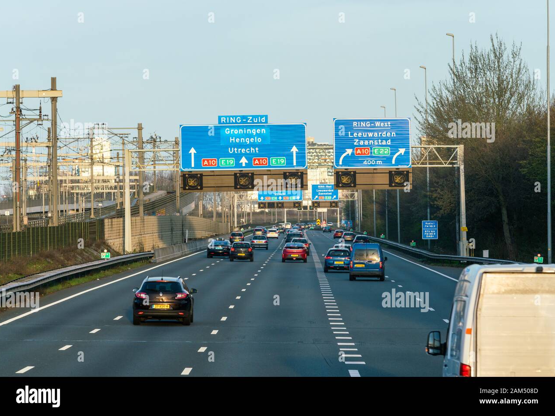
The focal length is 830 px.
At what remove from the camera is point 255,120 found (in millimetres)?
48156

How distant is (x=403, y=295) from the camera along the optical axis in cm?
3103

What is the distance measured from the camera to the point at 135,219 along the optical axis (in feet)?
211

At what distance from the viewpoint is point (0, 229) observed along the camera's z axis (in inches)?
2095

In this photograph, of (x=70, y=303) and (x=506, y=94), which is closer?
(x=70, y=303)

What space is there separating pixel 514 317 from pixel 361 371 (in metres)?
6.88

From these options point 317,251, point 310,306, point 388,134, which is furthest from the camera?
point 317,251

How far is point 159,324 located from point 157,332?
7.39ft

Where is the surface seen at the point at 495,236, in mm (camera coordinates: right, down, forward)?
(16803, 2211, 64321)

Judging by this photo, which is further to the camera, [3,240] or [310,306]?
[3,240]

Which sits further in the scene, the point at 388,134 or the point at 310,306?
the point at 388,134

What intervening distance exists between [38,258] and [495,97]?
32.0 m

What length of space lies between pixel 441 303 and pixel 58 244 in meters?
28.6

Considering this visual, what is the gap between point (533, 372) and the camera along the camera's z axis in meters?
8.10

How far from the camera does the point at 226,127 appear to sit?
158ft

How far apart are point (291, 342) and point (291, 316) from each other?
575 centimetres

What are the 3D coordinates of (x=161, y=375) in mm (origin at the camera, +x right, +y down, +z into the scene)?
(-1964, 2827, 14093)

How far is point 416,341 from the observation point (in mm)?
19564

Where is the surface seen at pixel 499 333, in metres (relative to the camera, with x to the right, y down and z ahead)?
(2.20, 1.24, 8.24)

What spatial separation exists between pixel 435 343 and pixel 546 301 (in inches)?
64.2

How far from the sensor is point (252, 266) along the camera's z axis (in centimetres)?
5069

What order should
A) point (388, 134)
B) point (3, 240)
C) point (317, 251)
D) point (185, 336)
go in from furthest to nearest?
point (317, 251)
point (388, 134)
point (3, 240)
point (185, 336)

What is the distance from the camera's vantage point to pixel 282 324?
2283cm
